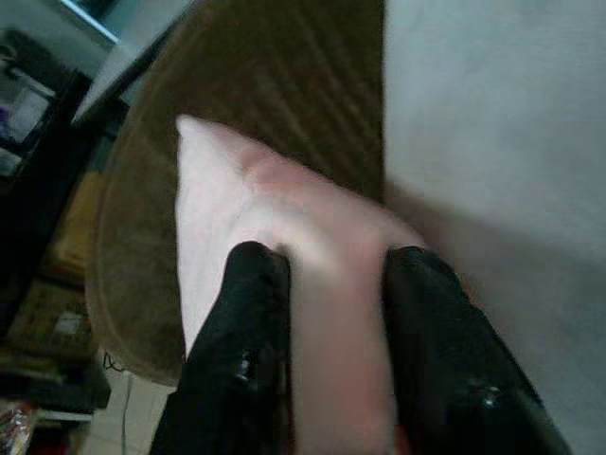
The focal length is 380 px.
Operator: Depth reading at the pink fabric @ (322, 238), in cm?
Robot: 8.5 cm
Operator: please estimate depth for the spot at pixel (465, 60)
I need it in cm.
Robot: 17.0 cm
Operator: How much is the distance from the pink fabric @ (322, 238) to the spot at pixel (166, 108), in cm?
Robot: 53.8 cm
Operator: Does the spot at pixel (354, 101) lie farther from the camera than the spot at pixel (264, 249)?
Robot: yes
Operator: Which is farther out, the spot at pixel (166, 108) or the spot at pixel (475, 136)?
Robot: the spot at pixel (166, 108)
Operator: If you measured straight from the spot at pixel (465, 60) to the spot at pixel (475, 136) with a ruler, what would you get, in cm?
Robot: 3.5 cm
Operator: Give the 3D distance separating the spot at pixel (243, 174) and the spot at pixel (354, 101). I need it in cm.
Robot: 30.2 cm
